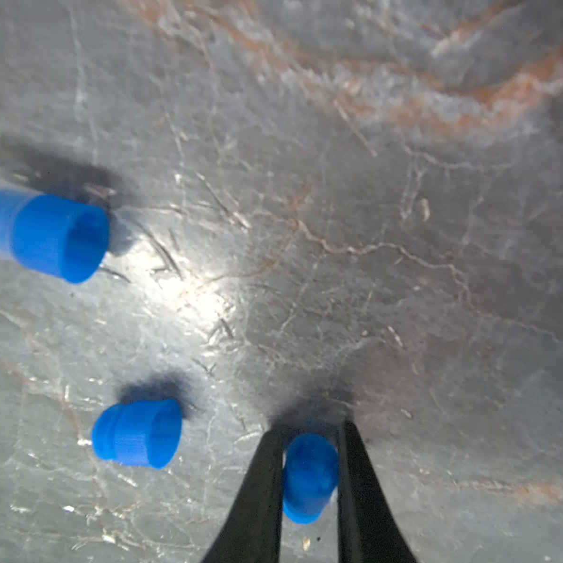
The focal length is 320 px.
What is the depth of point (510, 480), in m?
0.10
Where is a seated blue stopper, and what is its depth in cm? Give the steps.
Location: (48, 230)
Edges: (30, 268), (49, 195)
Apparent span = sqrt((49 - 30)^2 + (268 - 195)^2) = 75 px
Actual span ≈ 1.5 cm
Distance from the camera = focal length * actual span / apparent span = 320 * 1.5 / 75 = 6.4 cm
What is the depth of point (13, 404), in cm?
9.9
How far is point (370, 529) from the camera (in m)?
0.06
